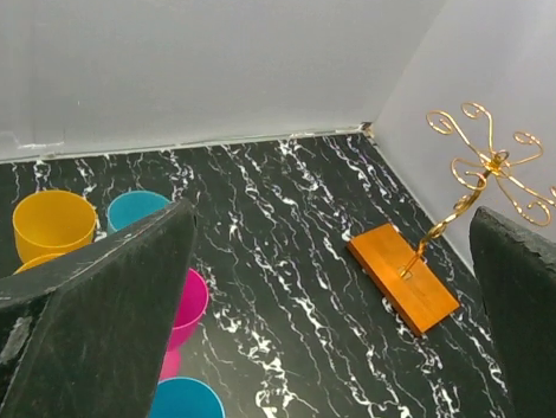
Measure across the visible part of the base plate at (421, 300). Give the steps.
Actual size ≈ 20.8 cm
Edge pixels: (369, 232), (439, 321)
Size in pixels = sqrt((439 - 369)^2 + (321 - 232)^2) = 113 px
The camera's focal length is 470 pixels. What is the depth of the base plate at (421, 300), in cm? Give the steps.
Distance = focal length * actual size / size in pixels = 470 * 20.8 / 113 = 86.5 cm
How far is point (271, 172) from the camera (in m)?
0.97
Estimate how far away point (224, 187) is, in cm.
88.4
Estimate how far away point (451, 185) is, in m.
1.05
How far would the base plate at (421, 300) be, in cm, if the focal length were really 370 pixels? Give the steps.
Distance = focal length * actual size / size in pixels = 370 * 20.8 / 113 = 68.1 cm
